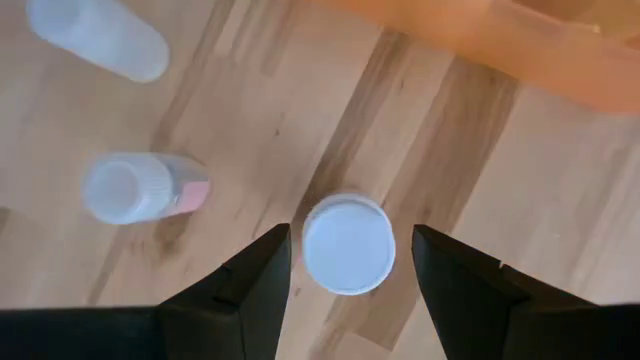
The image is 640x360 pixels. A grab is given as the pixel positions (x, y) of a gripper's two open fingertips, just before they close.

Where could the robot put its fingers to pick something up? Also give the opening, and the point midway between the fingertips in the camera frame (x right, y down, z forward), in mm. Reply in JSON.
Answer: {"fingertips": [[152, 133], [162, 236]], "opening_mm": 53, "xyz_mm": [-86, 2, 166]}

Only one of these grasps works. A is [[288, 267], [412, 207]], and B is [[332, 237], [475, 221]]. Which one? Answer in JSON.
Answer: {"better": "A", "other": "finger_hits_object"}

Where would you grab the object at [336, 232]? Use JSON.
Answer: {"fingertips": [[286, 237], [407, 229]]}

